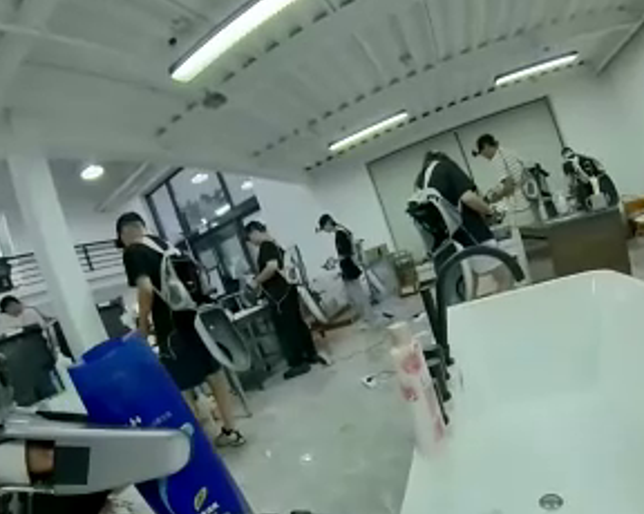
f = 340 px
<question>Need the farther of the surface at (162, 148) and the surface at (374, 383) from the camera. Answer in JSON.</question>
<answer>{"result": "surface at (162, 148)"}</answer>
<question>Compute the norm of the vector from the surface at (314, 405) to the surface at (144, 412). Report lengths in meters. Round it. Answer in JSON.</question>
<answer>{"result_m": 2.3}</answer>
<question>How distant is the surface at (374, 383) from the surface at (307, 503) (meters)? Round it. Answer in JSON.</question>
<answer>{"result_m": 1.2}</answer>
<question>Could you work out the distance between the surface at (106, 141) and the surface at (162, 148) (meters)? Round it. Answer in JSON.</question>
<answer>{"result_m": 0.7}</answer>
<question>closer one? the surface at (307, 503) / the surface at (314, 405)
Answer in JSON.</question>
<answer>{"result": "surface at (307, 503)"}</answer>
<question>How far from the camera would you say the surface at (311, 414) is (meters)? Round it. Answer in JSON.</question>
<answer>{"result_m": 2.1}</answer>
<question>Which has the lower depth value, the surface at (106, 141) or the surface at (144, 412)? Answer in JSON.</question>
<answer>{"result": "surface at (144, 412)"}</answer>
